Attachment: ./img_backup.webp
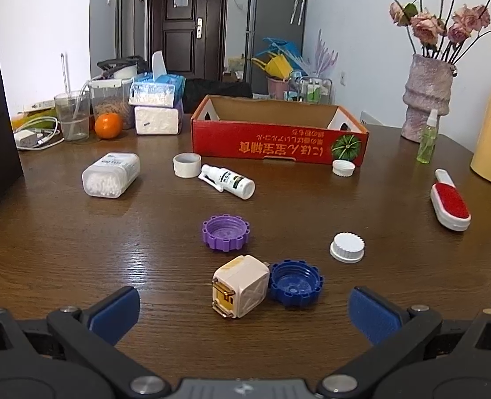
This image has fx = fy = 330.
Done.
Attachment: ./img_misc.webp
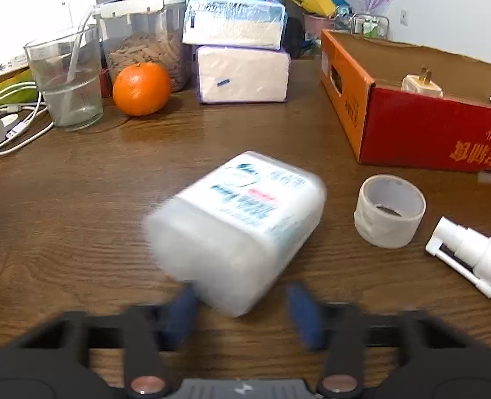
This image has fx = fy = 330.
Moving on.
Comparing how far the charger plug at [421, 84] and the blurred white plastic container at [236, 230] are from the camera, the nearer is the blurred white plastic container.
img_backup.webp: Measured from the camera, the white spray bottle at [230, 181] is 0.468 m away.
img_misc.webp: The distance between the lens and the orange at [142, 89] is 0.307 m.
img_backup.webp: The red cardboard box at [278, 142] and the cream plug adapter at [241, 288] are 0.366 m apart.
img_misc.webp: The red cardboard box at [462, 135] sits 0.228 m from the camera.
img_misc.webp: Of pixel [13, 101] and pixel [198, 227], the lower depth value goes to pixel [198, 227].
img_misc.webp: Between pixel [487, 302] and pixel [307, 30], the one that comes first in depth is pixel [487, 302].
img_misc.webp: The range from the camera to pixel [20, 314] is 0.150 m.
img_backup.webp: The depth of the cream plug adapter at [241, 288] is 0.265 m.
